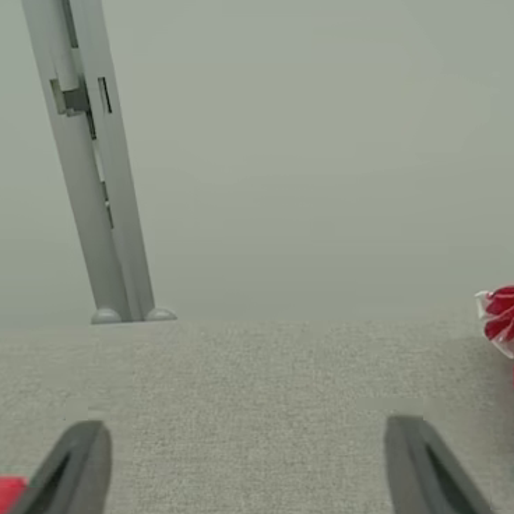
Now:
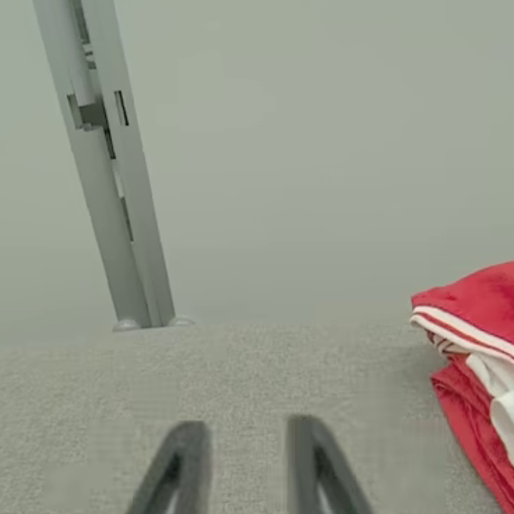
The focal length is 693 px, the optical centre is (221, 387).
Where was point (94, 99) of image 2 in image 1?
[77, 85]
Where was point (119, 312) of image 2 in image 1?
[98, 300]
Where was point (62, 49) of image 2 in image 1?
[45, 32]
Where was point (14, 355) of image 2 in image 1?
out of view
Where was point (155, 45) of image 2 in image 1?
[141, 32]
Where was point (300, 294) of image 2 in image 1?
[281, 289]
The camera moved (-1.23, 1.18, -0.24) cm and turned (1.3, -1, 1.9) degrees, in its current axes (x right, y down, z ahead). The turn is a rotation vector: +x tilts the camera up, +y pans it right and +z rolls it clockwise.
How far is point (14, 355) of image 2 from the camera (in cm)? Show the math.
Same point in image 1: out of view, so can't triangulate
Depth by eye ≈ 50.3 cm
